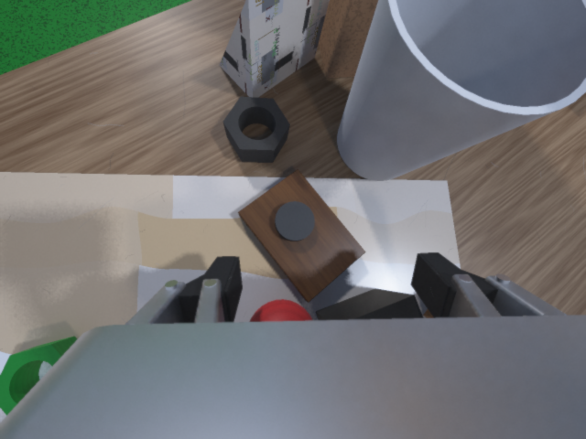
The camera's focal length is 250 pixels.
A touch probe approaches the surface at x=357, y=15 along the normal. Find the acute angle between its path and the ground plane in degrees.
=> Around 0°.
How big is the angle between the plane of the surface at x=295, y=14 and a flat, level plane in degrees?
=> Around 90°.
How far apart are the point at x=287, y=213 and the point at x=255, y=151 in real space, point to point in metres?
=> Around 0.05 m.
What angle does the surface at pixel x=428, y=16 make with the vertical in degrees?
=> Around 7°.
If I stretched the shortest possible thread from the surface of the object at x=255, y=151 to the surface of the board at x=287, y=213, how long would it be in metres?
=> Around 0.02 m.
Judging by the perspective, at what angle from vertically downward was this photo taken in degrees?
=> Around 13°.
